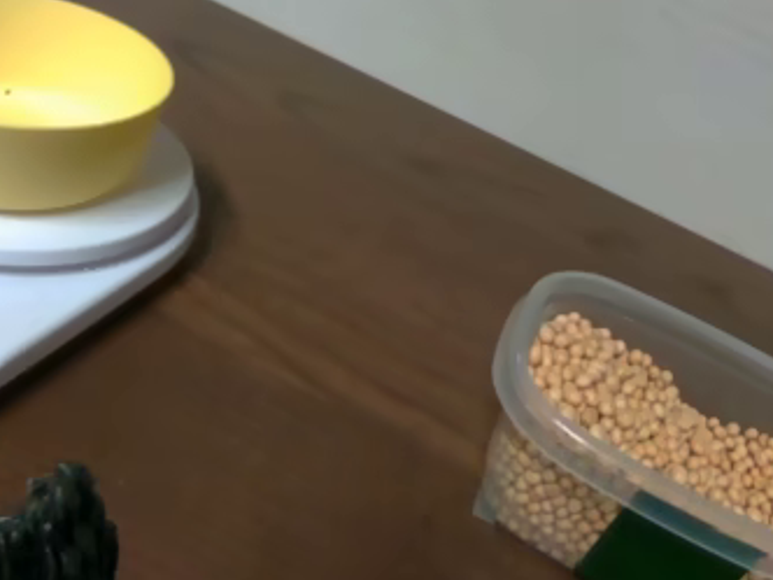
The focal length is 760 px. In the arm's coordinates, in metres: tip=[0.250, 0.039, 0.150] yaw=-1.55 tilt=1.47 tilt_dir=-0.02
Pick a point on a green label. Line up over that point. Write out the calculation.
Green label: pixel (646, 567)
Spot straight below the gripper: below the image
Error right in the image: about 0.112 m
Error up in the image: about 0.111 m
Image right, in the arm's axes = (cos(yaw), sin(yaw)) = (cos(-1.55), sin(-1.55)) = (0.021, -1.000)
Image up, in the arm's axes = (-sin(yaw), cos(yaw)) = (1.000, 0.021)
Move = error right * image right + error up * image up = 0.112 * (0.021, -1.000) + 0.111 * (1.000, 0.021) = (0.113, -0.110) m
Target = tip + move = (0.250, 0.039) + (0.113, -0.110) = (0.363, -0.071) m
Distance to move = sqrt(0.113^2 + (-0.110)^2) = 0.158 m
Lined up to begin with (within 0.02 m)? 0.158 >= 0.02, so no
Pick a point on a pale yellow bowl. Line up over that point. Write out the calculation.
Pale yellow bowl: pixel (3, 87)
Spot straight below the gripper: below the image
Error right in the image: about -0.188 m
Error up in the image: about 0.265 m
Image right, in the arm's axes = (cos(yaw), sin(yaw)) = (cos(-1.55), sin(-1.55)) = (0.021, -1.000)
Image up, in the arm's axes = (-sin(yaw), cos(yaw)) = (1.000, 0.021)
Move = error right * image right + error up * image up = -0.188 * (0.021, -1.000) + 0.265 * (1.000, 0.021) = (0.261, 0.194) m
Target = tip + move = (0.250, 0.039) + (0.261, 0.194) = (0.511, 0.233) m
Distance to move = sqrt(0.261^2 + 0.194^2) = 0.325 m
Lined up to begin with (within 0.02 m)? 0.325 >= 0.02, so no
